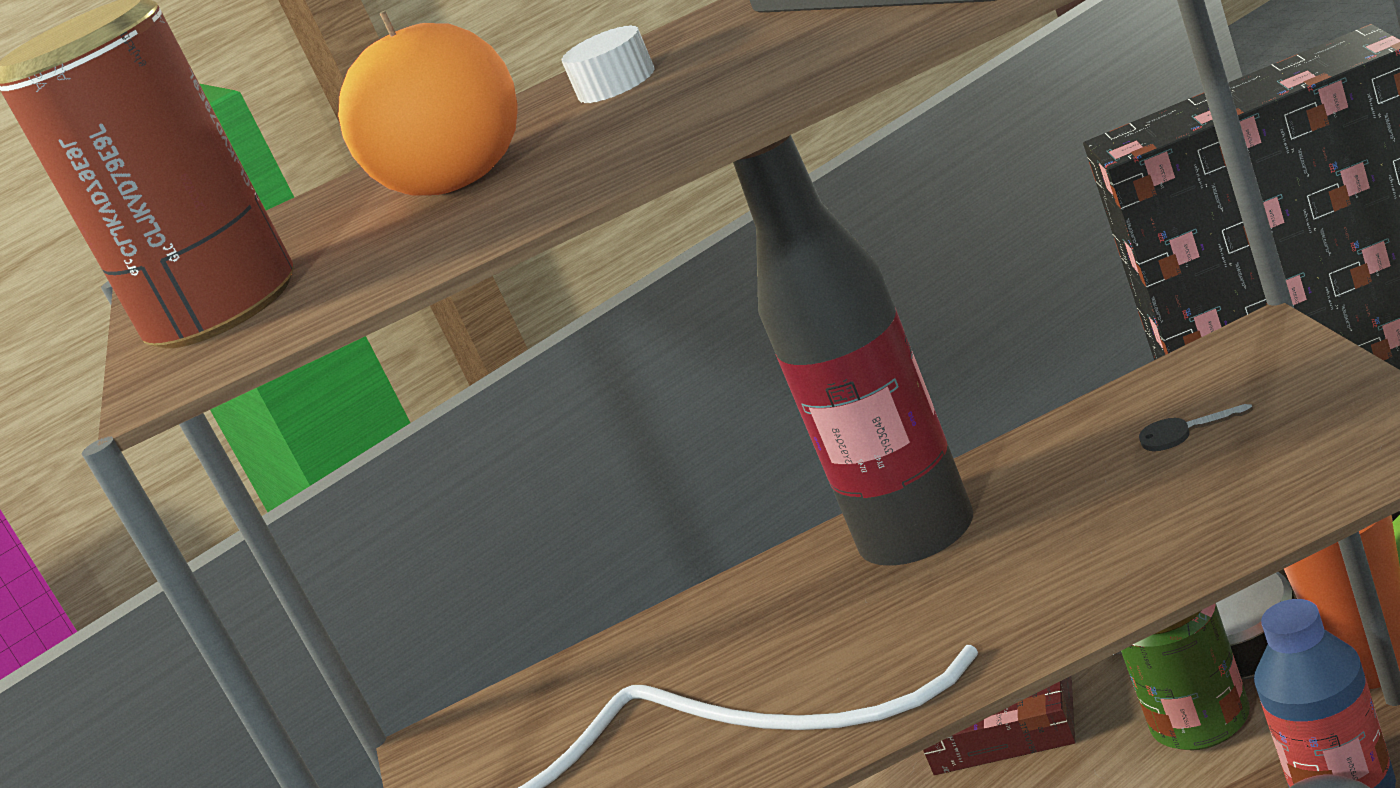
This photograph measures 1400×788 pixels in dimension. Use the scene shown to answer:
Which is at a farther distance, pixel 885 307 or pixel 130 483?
pixel 885 307

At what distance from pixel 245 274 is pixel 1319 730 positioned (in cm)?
62.3

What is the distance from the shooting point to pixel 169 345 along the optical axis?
77.2 cm

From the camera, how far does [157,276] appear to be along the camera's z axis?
75.4 cm

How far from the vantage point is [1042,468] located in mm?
989

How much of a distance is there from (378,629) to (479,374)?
2198 millimetres

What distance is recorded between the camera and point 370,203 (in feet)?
2.780

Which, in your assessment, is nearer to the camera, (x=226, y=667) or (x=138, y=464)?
(x=226, y=667)

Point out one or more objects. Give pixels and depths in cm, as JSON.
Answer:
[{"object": "bottle", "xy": [850, 368], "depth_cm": 91.4}]

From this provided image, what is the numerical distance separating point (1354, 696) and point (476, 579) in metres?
0.674

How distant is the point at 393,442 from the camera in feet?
4.743

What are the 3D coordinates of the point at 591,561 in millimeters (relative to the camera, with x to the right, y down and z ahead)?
(-84, 129, 1542)

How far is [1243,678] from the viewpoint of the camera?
1225mm

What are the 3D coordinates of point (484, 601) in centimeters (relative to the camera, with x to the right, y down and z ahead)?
(-16.2, 15.6, 150.1)

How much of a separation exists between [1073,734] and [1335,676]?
0.224m

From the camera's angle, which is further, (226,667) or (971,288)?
(971,288)

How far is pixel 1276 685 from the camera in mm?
1063

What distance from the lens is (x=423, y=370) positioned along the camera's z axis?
12.095 feet
